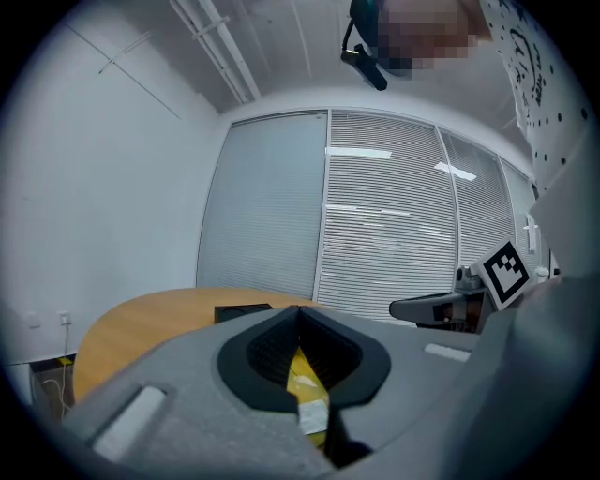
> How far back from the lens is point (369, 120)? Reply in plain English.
105.6 cm, roughly.
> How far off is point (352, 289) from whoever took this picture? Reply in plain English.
Around 92.5 cm.
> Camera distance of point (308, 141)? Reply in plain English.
Its depth is about 113.0 cm.
